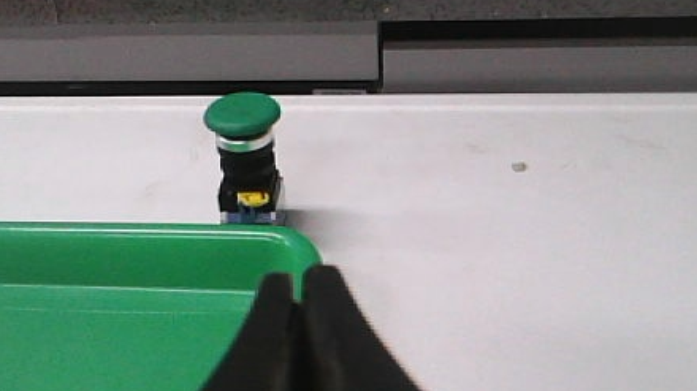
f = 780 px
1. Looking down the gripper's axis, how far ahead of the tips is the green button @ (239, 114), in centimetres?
~26.3 centimetres.
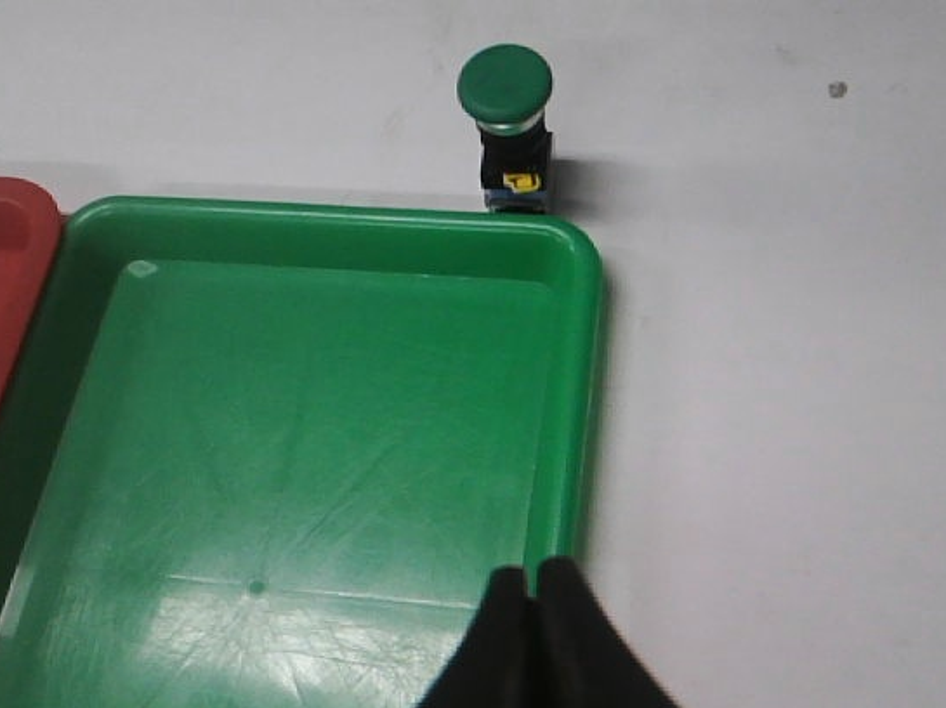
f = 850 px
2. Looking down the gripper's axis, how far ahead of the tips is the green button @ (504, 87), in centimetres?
~26.4 centimetres.
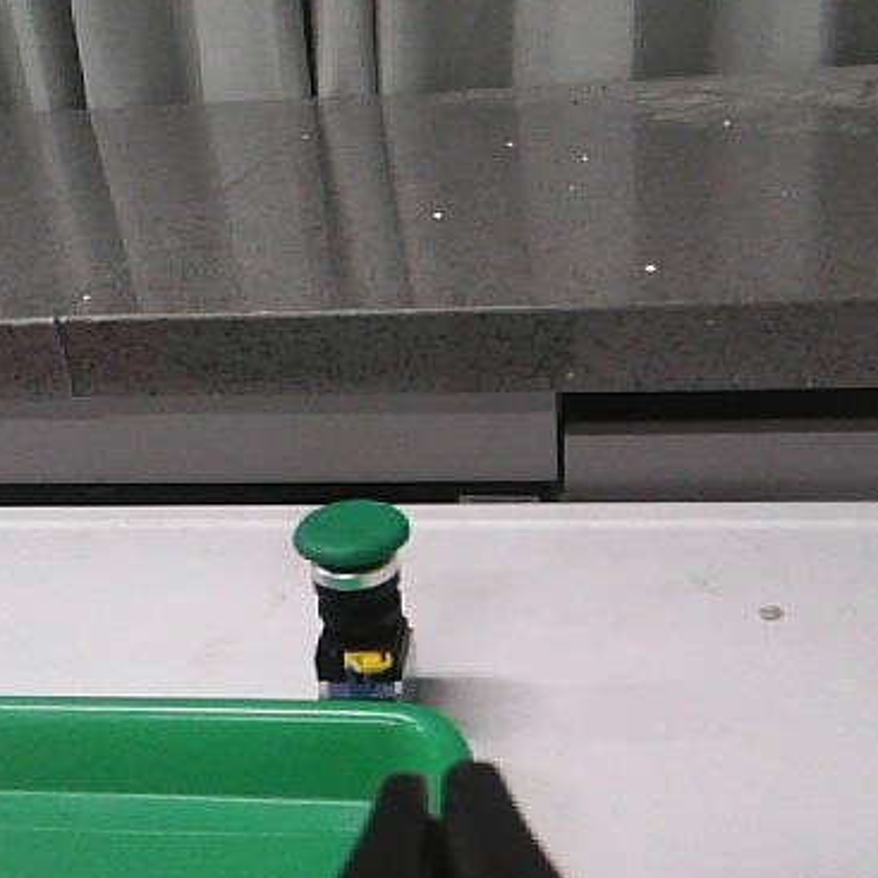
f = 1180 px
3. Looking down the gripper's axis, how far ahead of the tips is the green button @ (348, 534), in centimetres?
~26.1 centimetres.
